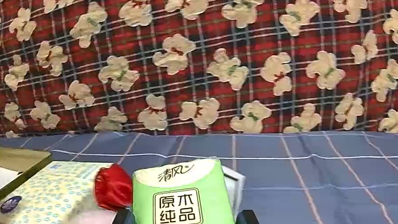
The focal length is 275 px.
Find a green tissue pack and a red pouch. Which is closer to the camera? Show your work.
Green tissue pack: at (187, 218), depth ≈ 11.7 cm
Red pouch: at (112, 187), depth ≈ 18.8 cm
Comparison: 11.7 < 18.8
Closer to the camera: green tissue pack
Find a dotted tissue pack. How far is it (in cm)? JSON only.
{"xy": [47, 204], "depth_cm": 21.9}
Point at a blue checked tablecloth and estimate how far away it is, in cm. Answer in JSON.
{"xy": [382, 218], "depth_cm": 23.8}
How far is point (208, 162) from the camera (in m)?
0.143
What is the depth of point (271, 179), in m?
0.347
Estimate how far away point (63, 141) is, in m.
0.521
